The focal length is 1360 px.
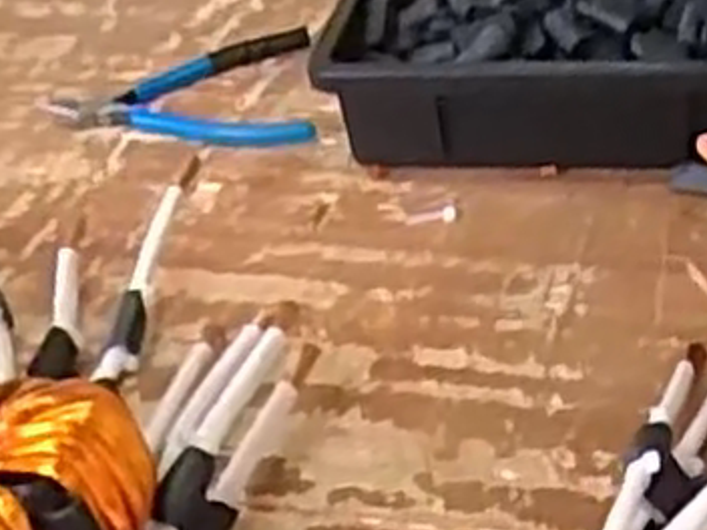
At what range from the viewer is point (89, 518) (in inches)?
16.97

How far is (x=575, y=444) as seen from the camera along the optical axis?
53.1 centimetres

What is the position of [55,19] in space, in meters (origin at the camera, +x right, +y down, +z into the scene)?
(-0.177, -0.148, 0.896)

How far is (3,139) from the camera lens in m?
0.783

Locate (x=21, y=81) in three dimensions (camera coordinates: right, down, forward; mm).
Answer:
(-185, -103, 836)

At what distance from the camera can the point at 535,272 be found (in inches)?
24.76

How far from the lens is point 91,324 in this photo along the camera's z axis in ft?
2.082

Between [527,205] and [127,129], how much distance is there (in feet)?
0.757

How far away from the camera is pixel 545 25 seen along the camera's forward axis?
680mm

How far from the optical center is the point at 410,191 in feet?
2.282

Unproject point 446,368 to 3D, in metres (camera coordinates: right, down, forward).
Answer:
(0.040, 0.044, 0.579)

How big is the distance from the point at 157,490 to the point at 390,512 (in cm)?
8.7

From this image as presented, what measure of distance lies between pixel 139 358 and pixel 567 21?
263 mm

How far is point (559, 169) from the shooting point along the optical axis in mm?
693

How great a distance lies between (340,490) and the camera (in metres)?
0.525

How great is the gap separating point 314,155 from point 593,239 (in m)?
0.167
